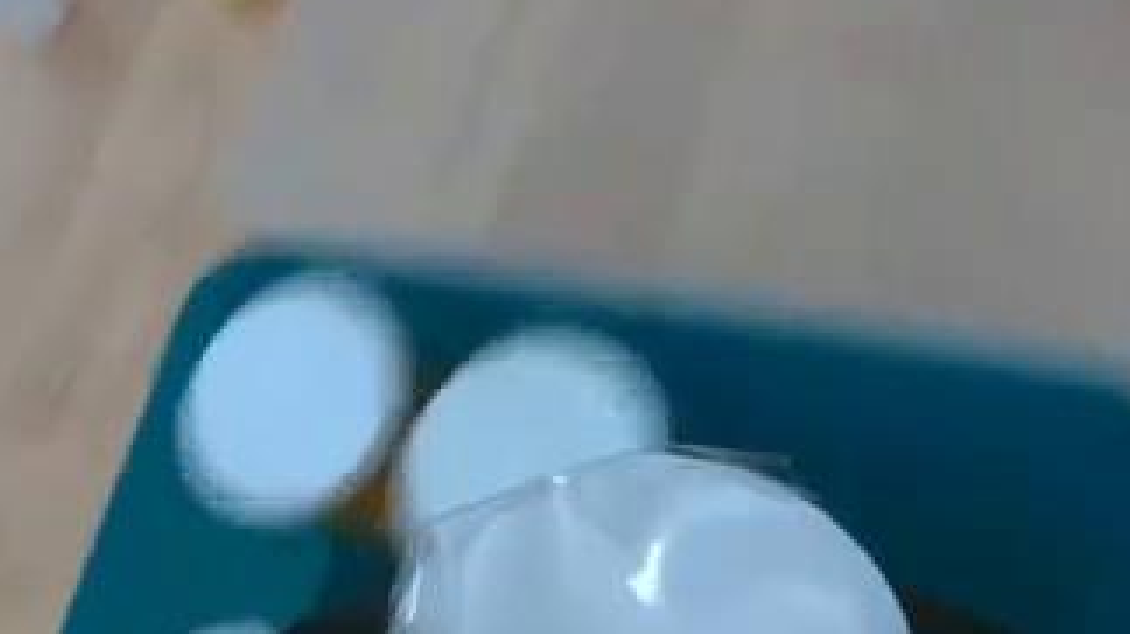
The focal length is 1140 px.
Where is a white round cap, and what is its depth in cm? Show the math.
Location: (295, 397)
Edges: (235, 521), (355, 280)
Span in pixels = √((355 − 235)² + (521 − 280)²) = 269 px
Real span ≈ 5.0 cm
Distance from the camera = focal length × real span ÷ span in pixels = 1140 × 5.0 ÷ 269 = 21.2 cm
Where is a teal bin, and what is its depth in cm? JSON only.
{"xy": [1002, 471], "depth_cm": 18.2}
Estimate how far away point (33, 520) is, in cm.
31.4
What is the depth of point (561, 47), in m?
0.298
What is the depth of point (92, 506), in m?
0.308
